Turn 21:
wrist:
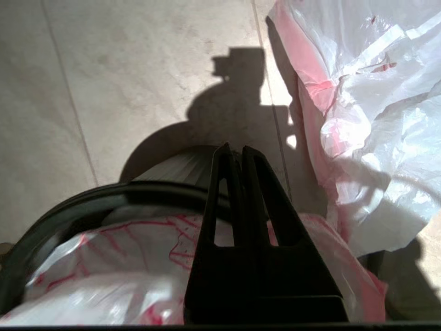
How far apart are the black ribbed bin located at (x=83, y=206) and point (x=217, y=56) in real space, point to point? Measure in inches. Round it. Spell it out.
twelve inches
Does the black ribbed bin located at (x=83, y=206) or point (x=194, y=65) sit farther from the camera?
point (x=194, y=65)
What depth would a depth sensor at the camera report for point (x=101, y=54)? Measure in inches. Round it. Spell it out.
seventeen inches
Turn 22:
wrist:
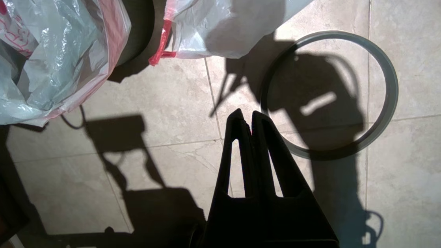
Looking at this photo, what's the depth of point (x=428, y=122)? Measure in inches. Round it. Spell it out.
nineteen inches
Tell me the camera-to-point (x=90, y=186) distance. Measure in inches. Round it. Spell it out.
twenty-six inches
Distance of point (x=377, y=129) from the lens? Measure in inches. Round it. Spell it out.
twenty inches
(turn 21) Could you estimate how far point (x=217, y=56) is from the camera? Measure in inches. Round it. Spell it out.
sixteen inches
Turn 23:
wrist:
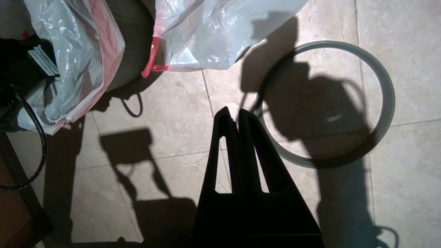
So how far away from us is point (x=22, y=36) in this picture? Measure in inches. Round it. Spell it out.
thirteen inches
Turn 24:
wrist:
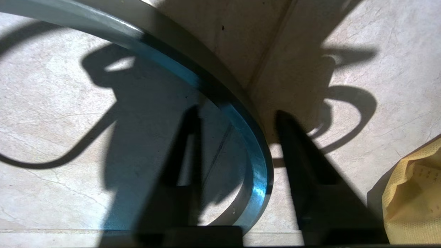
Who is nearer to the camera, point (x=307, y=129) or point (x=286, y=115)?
point (x=286, y=115)
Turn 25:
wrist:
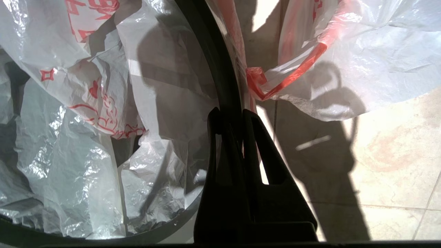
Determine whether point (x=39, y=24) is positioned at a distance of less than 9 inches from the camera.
yes
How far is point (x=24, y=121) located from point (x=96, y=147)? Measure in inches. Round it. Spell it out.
three inches
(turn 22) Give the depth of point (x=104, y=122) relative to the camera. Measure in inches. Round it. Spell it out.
twenty-three inches
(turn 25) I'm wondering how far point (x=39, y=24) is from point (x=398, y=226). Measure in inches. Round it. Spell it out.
twenty-five inches
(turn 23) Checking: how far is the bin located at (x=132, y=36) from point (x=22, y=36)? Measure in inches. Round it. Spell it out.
six inches
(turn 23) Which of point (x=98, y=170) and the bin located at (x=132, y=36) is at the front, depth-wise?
the bin located at (x=132, y=36)
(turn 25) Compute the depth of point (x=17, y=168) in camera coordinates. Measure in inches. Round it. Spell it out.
seven inches
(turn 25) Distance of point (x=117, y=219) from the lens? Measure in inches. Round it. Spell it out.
seven inches
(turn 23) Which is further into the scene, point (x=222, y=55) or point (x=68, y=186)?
point (x=68, y=186)
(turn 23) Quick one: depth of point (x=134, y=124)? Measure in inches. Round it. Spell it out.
twenty-three inches
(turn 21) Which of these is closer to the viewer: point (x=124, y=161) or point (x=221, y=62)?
point (x=221, y=62)
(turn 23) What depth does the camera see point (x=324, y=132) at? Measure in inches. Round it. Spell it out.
twenty inches
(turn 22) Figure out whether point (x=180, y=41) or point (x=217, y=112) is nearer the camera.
point (x=180, y=41)
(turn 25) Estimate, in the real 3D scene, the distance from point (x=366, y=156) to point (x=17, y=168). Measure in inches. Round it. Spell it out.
nineteen inches
